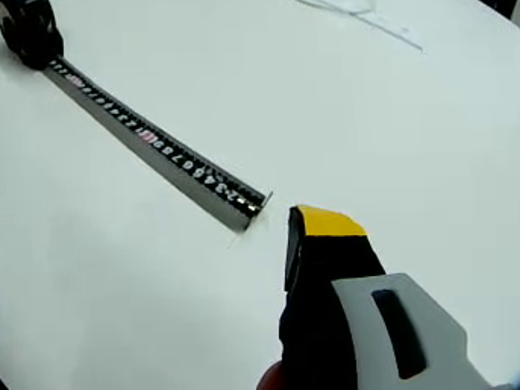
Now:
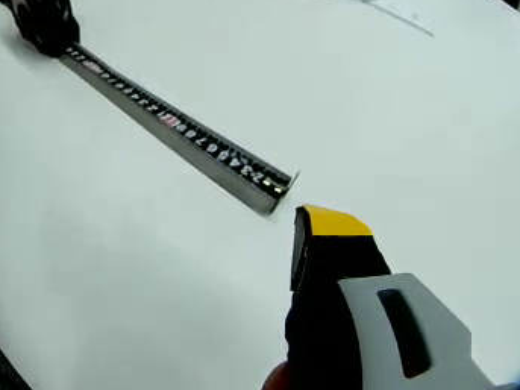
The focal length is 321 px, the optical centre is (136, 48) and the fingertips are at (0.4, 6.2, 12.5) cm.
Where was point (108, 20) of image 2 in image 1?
[91, 29]
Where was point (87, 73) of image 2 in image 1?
[69, 87]
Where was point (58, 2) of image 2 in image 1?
[41, 16]
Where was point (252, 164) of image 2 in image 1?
[227, 182]
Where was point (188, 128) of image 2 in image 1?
[165, 144]
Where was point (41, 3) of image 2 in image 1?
[25, 17]
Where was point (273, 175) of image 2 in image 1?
[247, 194]
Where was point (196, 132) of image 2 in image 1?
[173, 149]
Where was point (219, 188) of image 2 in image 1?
[194, 205]
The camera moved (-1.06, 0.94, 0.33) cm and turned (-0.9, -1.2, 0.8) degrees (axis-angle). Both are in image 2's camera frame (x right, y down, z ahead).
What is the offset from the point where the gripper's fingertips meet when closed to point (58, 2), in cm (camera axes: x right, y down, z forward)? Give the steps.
Same point in image 1: (41, 16)
Lens distortion: small
Without the rotation = (41, 16) rotated by (0.9, 1.2, -0.8) degrees = (48, 12)
Parallax in x = 48 − 58 = -10 px
Pixels from centre = 48 − 136 = -88 px
Depth = (focal length × move right − pixels from centre × move ahead) ÷ parallax = (321 × (-1.06) − (-88) × 0.33) ÷ (-10) = (-340.26 − (-29.04)) ÷ (-10) = -311.22 ÷ (-10) = 31.1 cm
Right of the camera ≈ -7.8 cm
Down from the camera ≈ -4.6 cm
Offset = (right, down, depth) − fingertips = (-7.8, -4.6, 31.1) − (0.4, 6.2, 12.5) = (-8.2, -10.8, 18.6) cm
Is that point where the fingertips would close? no
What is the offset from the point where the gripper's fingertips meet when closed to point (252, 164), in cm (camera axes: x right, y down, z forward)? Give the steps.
Same point in image 1: (227, 182)
Lens distortion: too large to triangulate
Depth ≈ 20.2 cm
Right of the camera ≈ 8.0 cm
Down from the camera ≈ 8.0 cm
Offset = (right, down, depth) − fingertips = (8.0, 8.0, 20.2) − (0.4, 6.2, 12.5) = (7.6, 1.8, 7.7) cm
Is that point where the fingertips would close? no
